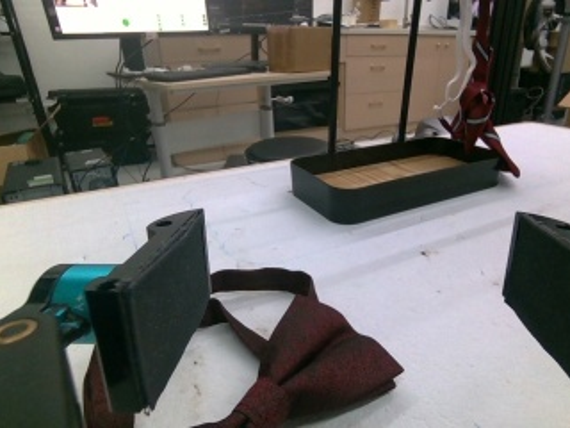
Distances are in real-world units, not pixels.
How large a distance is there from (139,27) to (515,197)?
1.58 metres

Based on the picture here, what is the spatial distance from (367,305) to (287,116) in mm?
2695

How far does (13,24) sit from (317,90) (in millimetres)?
1770

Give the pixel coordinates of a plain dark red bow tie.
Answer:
(298, 366)

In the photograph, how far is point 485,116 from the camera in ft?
1.12

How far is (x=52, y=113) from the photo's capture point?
7.949 feet

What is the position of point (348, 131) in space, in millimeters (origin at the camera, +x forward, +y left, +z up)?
(2922, -488, 632)

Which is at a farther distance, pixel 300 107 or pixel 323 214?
pixel 300 107

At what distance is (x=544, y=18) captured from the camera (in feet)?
9.58

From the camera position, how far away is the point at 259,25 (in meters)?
1.75

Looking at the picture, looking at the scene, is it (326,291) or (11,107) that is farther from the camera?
(11,107)

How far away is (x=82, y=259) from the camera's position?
0.904ft

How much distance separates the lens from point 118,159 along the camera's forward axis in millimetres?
2573

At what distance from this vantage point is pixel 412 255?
0.26m

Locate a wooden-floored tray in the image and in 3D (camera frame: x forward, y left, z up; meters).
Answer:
(396,184), at (0.306, -0.090, 0.024)

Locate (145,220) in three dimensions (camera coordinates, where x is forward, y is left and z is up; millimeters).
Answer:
(329, 114, -5)

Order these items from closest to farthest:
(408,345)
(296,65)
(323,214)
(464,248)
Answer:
1. (408,345)
2. (464,248)
3. (323,214)
4. (296,65)

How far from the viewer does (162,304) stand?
76 mm
